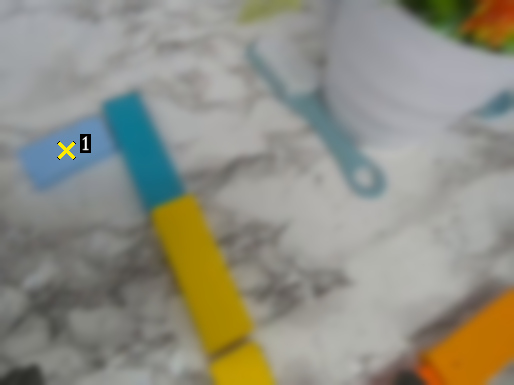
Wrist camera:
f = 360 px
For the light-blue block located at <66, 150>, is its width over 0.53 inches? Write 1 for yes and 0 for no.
1
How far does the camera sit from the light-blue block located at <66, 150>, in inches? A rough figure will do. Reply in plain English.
It's 10 inches away.
